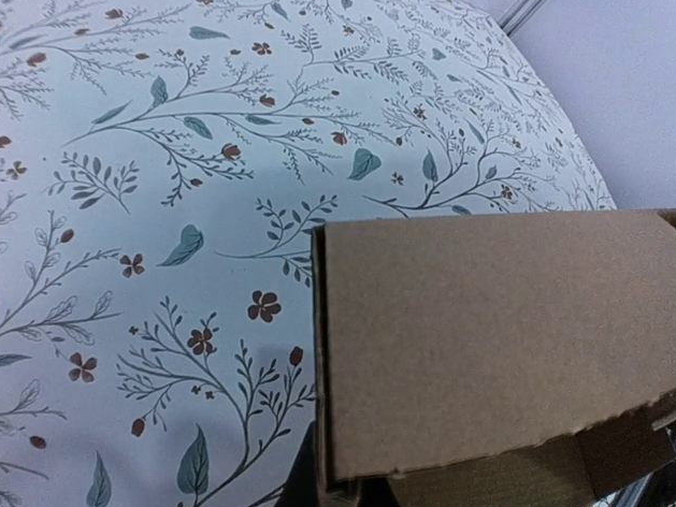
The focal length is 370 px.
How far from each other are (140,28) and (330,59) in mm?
157

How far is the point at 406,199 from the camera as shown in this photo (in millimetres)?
247

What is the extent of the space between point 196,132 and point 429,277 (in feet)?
0.594

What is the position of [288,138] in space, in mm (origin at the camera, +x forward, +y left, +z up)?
(225, 32, 74)

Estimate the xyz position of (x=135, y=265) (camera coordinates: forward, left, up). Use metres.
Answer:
(0.158, 0.097, -0.006)

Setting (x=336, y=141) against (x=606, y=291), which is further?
(x=336, y=141)

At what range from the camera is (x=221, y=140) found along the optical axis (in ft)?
0.670

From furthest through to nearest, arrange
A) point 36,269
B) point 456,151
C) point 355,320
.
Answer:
point 456,151, point 36,269, point 355,320

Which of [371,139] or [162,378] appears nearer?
[162,378]

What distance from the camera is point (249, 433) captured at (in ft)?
0.493

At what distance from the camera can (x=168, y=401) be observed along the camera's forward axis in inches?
5.56

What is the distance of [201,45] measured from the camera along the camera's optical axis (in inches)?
8.96

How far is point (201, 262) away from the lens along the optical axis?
0.567 ft

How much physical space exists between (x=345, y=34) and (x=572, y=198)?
0.313m

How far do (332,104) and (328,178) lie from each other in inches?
2.75

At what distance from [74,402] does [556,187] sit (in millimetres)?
455

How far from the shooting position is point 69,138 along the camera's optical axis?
16.3 centimetres

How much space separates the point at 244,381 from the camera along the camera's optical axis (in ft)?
0.522

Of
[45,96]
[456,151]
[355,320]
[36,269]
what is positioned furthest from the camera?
[456,151]

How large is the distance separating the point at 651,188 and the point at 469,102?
0.370 m

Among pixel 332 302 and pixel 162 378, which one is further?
pixel 162 378

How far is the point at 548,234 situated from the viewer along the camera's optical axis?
8.0 centimetres

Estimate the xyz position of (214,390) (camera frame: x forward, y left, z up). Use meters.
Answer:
(0.152, 0.056, -0.062)
